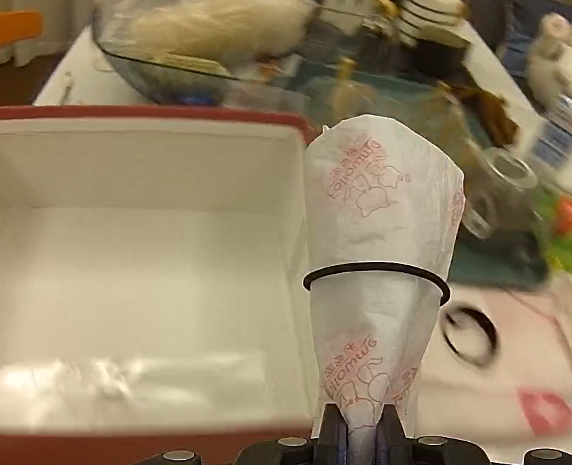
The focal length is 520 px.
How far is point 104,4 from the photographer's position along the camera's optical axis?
42.6 cm

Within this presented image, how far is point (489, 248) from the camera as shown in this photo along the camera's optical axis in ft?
1.379

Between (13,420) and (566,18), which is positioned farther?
(566,18)

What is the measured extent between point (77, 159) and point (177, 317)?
0.461ft

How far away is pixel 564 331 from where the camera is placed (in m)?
0.375

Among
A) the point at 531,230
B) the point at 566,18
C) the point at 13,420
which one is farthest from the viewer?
the point at 566,18

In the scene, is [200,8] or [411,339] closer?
[411,339]

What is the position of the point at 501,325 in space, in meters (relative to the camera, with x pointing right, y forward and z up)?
(0.160, 0.362, -0.068)

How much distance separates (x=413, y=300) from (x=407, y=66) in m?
0.582

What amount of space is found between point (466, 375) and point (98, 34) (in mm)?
401

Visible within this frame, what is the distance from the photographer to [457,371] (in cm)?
31.5

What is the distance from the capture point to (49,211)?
374mm

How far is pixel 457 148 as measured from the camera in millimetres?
384

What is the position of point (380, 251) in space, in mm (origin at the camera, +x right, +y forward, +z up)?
(24, 133, -5)

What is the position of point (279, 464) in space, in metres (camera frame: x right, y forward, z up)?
(-0.002, 0.090, -0.042)

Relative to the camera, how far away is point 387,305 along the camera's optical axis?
0.421 ft

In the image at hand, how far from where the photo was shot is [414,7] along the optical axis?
630 mm

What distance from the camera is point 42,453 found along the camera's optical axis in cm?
16.5

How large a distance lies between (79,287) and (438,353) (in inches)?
9.50

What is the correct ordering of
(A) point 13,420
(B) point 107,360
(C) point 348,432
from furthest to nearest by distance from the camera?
(B) point 107,360 → (A) point 13,420 → (C) point 348,432

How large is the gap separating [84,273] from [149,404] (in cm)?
11.1

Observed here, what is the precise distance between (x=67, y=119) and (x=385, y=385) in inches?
11.88

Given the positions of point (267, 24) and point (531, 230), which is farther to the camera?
point (267, 24)
